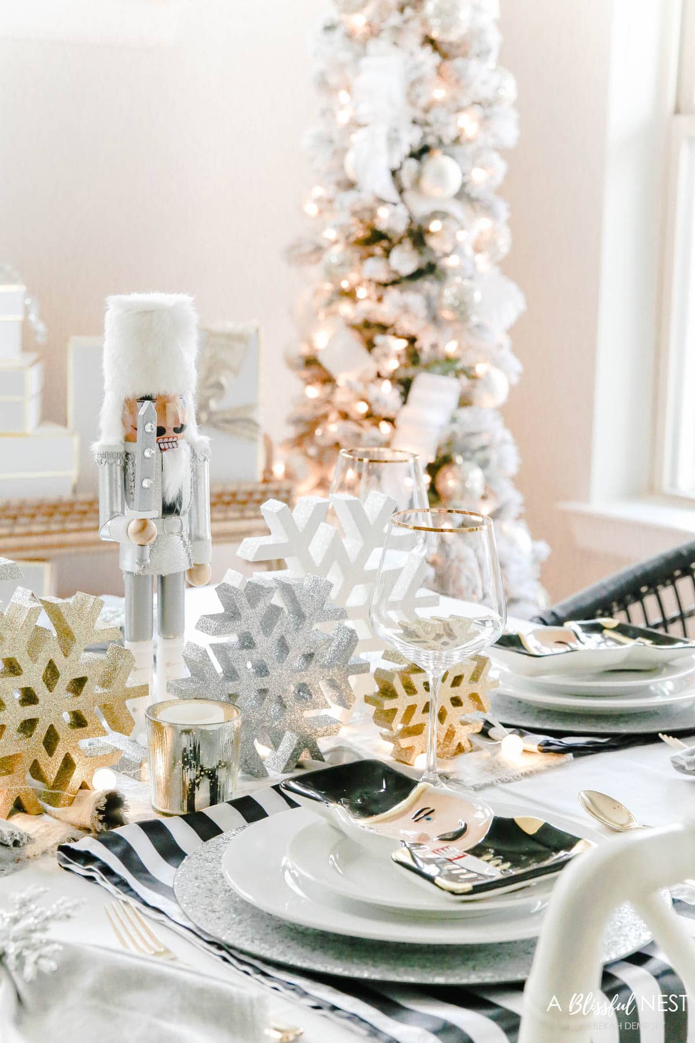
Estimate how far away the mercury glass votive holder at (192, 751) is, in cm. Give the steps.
Endpoints: (192, 700), (192, 813)
Real size ≈ 9.5 cm
Size in the image = 813 − 700 = 113 px
Focal length ≈ 2040 px
Distance = focal length × real size / size in the image = 2040 × 9.5 / 113 = 171.5 cm
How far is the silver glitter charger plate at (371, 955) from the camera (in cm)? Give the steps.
Endpoints: (182, 862), (635, 952)
Real size ≈ 33.9 cm
Size in the image = √((635 − 182)² + (952 − 862)²) = 462 px
Distance = focal length × real size / size in the image = 2040 × 33.9 / 462 = 149.7 cm
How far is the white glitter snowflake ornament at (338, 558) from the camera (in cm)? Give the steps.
Endpoints: (372, 491), (372, 652)
Real size ≈ 16.1 cm
Size in the image = 652 − 491 = 161 px
Distance = focal length × real size / size in the image = 2040 × 16.1 / 161 = 204.0 cm
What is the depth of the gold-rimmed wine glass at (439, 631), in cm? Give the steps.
Endpoints: (438, 509), (438, 784)
Real size ≈ 22.7 cm
Size in the image = 784 − 509 = 275 px
Distance = focal length × real size / size in the image = 2040 × 22.7 / 275 = 168.4 cm
